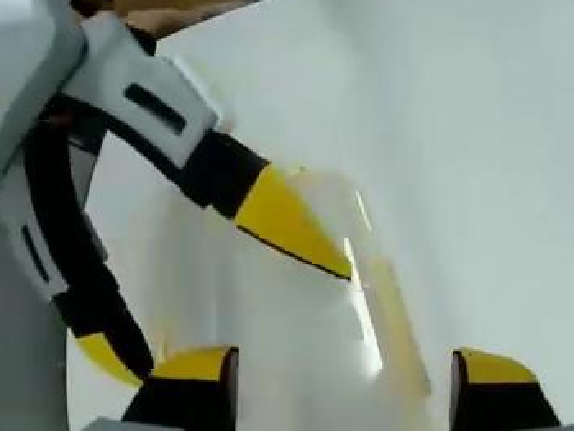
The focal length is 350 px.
Is it the point at x=400, y=77 or the point at x=294, y=379 that's closer to the camera?
The point at x=294, y=379.
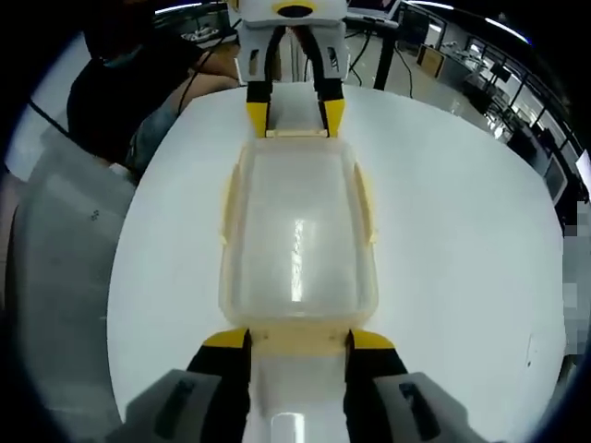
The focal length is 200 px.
Is it the point at x=391, y=348 or the point at x=263, y=129 that's closer to the camera?
The point at x=391, y=348.
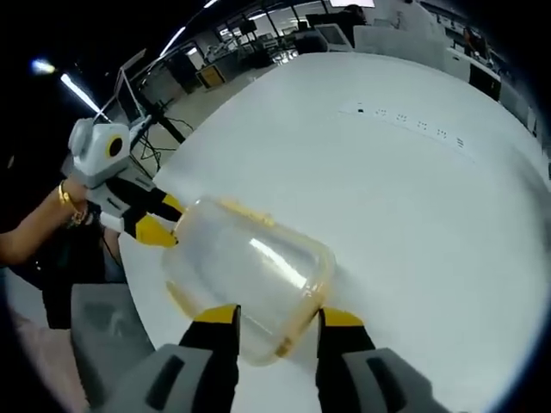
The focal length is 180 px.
Is it the point at x=388, y=300 or the point at x=364, y=228 that's closer to the camera?
The point at x=388, y=300.
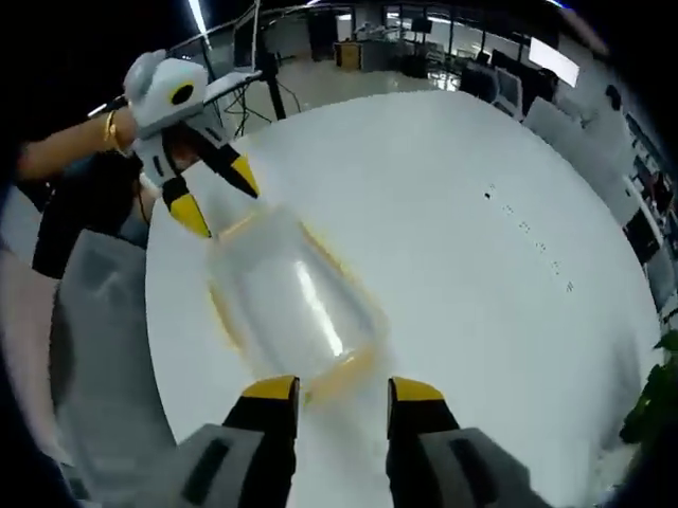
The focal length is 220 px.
Is it the point at x=192, y=296 or the point at x=374, y=145 that's closer to the camera?
The point at x=192, y=296.
